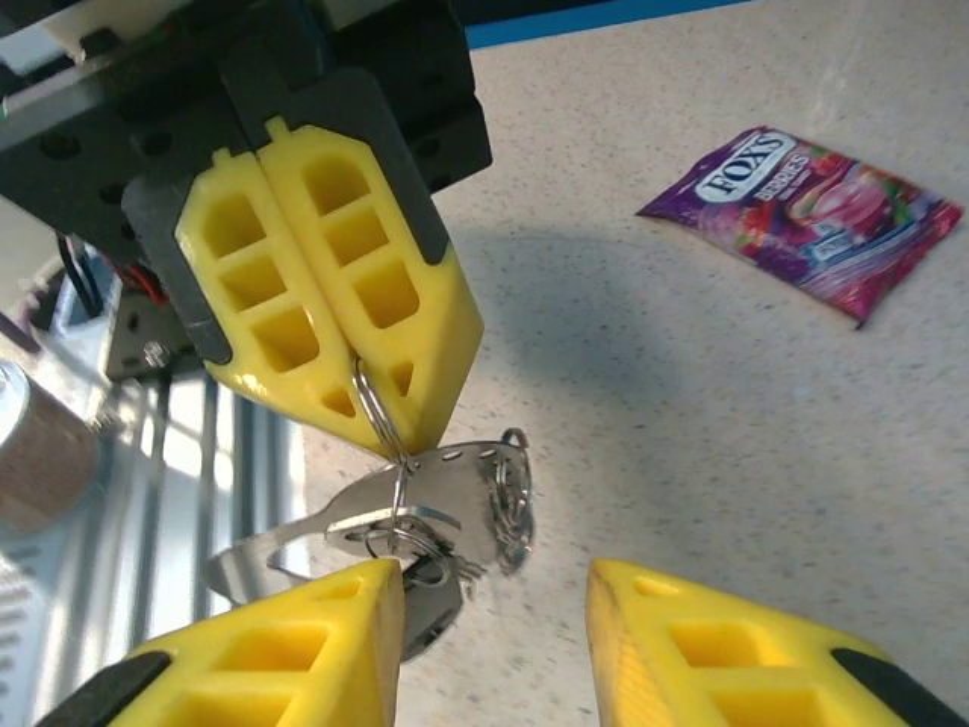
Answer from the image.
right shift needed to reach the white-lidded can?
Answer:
no
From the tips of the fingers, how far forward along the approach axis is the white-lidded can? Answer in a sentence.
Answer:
Measured along the approach axis, the fingertips are short of the white-lidded can by 6.9 inches.
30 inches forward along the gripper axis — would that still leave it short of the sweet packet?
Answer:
no
